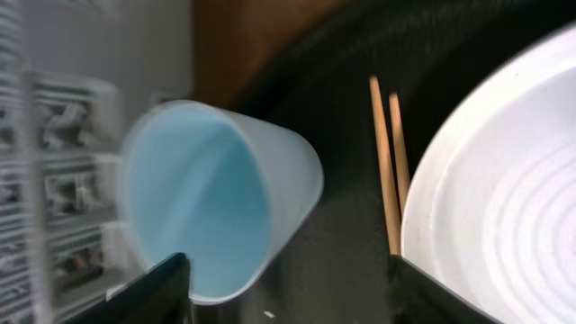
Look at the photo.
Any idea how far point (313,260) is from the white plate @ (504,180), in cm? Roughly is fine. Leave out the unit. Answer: 11
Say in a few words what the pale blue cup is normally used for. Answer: holding drinks
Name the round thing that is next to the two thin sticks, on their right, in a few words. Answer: a white plate
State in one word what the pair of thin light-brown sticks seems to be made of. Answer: wood
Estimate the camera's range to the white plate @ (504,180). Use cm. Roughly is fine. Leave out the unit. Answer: 14
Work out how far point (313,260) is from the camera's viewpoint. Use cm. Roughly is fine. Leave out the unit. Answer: 19
